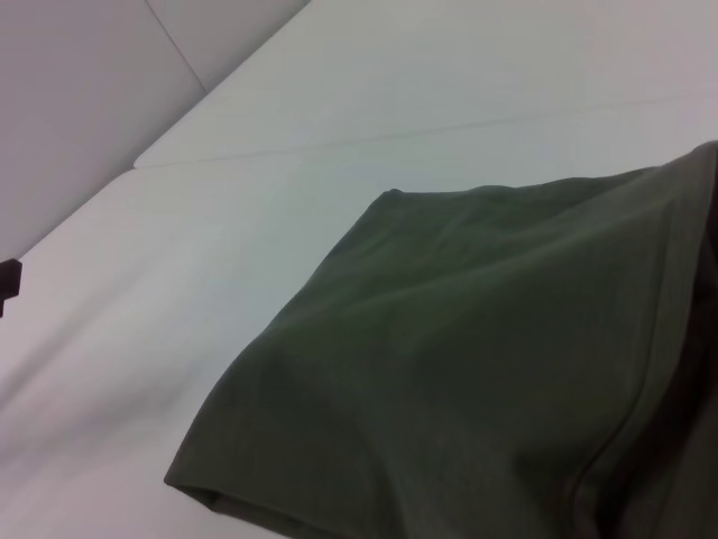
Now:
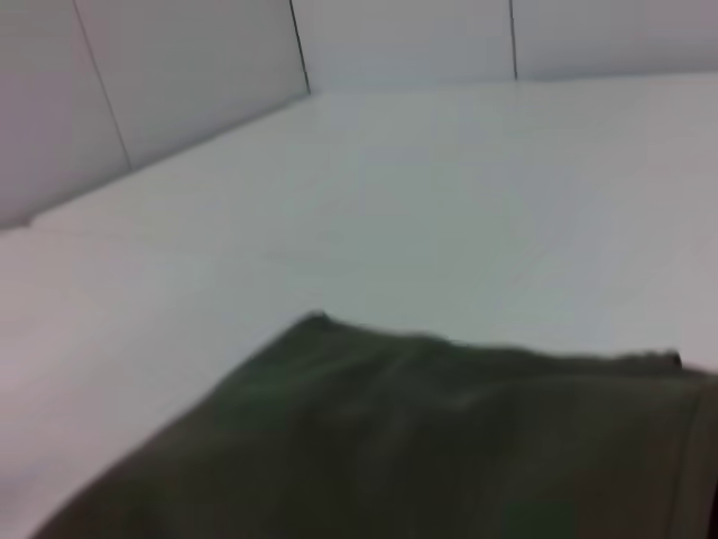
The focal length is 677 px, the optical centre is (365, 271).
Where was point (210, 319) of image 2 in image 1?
[301, 221]
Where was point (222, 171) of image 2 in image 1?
[285, 71]
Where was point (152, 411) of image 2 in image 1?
[270, 311]
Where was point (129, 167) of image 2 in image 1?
[203, 91]
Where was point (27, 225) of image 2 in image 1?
[133, 167]
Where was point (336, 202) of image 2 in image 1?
[394, 77]
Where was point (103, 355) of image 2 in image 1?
[222, 272]
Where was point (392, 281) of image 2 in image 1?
[455, 146]
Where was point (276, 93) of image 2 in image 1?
out of view
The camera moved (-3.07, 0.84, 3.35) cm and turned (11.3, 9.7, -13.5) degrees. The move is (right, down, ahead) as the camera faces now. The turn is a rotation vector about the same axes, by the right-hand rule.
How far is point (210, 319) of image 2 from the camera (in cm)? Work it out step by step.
Match in image 1: (301, 221)
Lens distortion: small
With the camera's turn undone = (301, 221) rotated by (-11.3, -9.7, 13.5) degrees = (181, 327)
Parallax in x = 181 - 210 = -29 px
Pixels from centre = 181 - 365 = -184 px
Depth = (focal length × move right - pixels from centre × move ahead) / parallax = (677 × (-3.07) - (-184) × 3.35) / (-29) = (-2078.39 - (-616.4)) / (-29) = -1461.99 / (-29) = 50.4 cm
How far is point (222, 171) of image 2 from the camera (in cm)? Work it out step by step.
Match in image 1: (285, 71)
Lens distortion: small
With the camera's turn undone = (285, 71) rotated by (-11.3, -9.7, 13.5) degrees = (205, 179)
Parallax in x = 205 - 222 = -17 px
Pixels from centre = 205 - 365 = -160 px
Depth = (focal length × move right - pixels from centre × move ahead) / parallax = (677 × (-3.07) - (-160) × 3.35) / (-17) = (-2078.39 - (-536)) / (-17) = -1542.39 / (-17) = 90.7 cm
